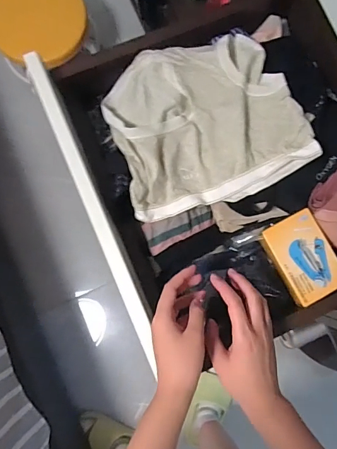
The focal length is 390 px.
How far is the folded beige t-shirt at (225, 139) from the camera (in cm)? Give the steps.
Edges: (117, 148), (290, 92)
Physical size ≈ 24.5 cm
Size in the image = sqrt((290 - 117)^2 + (148 - 92)^2) = 182 px
Depth = focal length * physical size / size in the image = 390 * 24.5 / 182 = 52.5 cm
